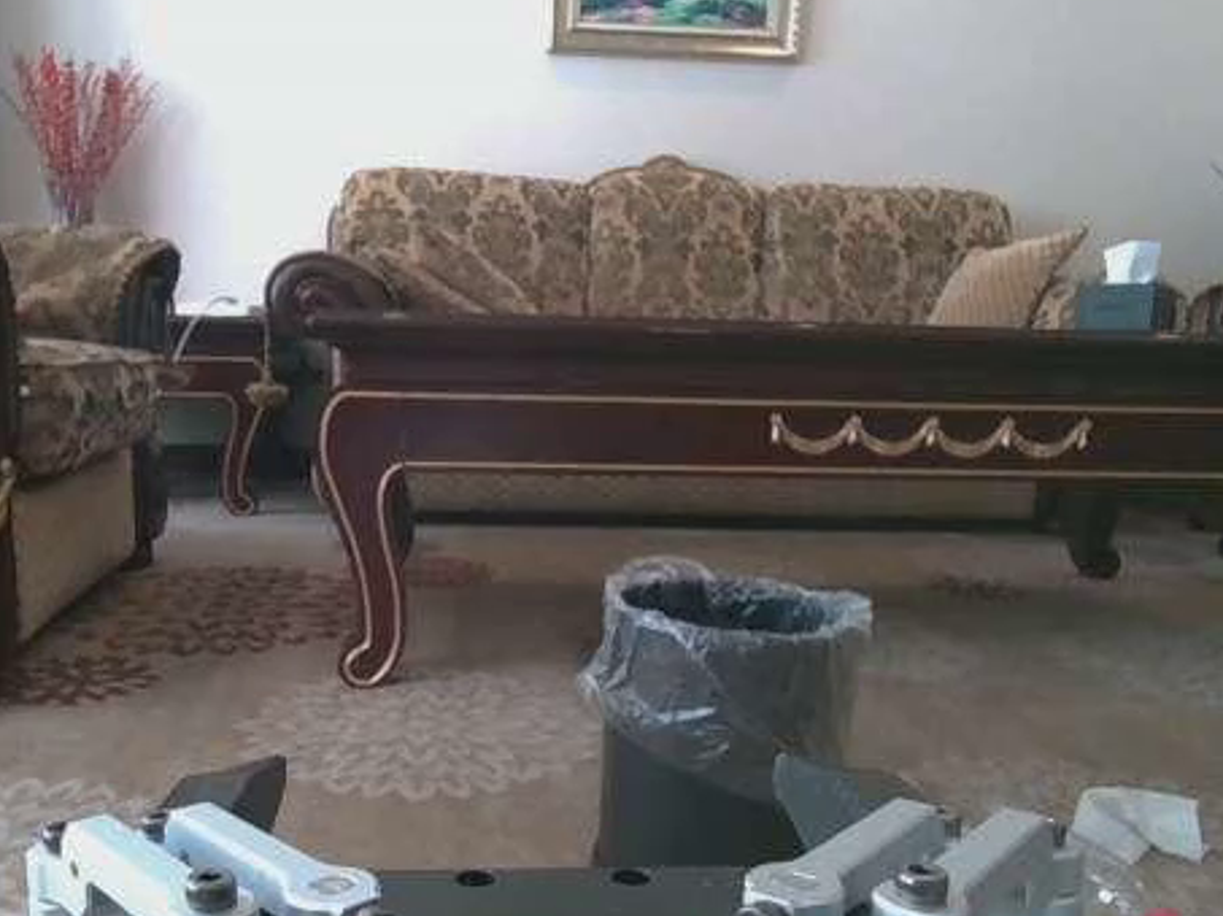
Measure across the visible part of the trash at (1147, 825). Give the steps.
Physical size ≈ 12.1 cm
Edges: (1073, 825), (1197, 825)
Apparent size = 1197 - 1073 = 124 px
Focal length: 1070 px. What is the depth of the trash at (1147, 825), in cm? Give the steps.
Distance from the camera = focal length · physical size / apparent size = 1070 · 12.1 / 124 = 104.4 cm
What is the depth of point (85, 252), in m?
1.951
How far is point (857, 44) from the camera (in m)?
3.316
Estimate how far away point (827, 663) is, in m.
0.841
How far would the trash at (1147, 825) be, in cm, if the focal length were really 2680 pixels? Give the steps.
Distance from the camera = focal length · physical size / apparent size = 2680 · 12.1 / 124 = 261.5 cm
